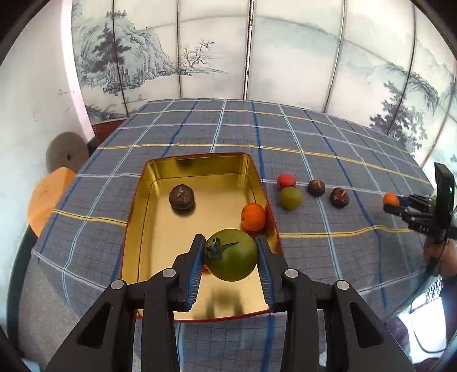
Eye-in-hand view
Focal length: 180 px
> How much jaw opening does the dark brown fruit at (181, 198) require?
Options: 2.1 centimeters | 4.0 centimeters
4.0 centimeters
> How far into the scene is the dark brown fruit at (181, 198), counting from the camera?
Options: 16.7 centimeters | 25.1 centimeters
25.1 centimeters
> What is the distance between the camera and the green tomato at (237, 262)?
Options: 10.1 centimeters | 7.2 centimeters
10.1 centimeters
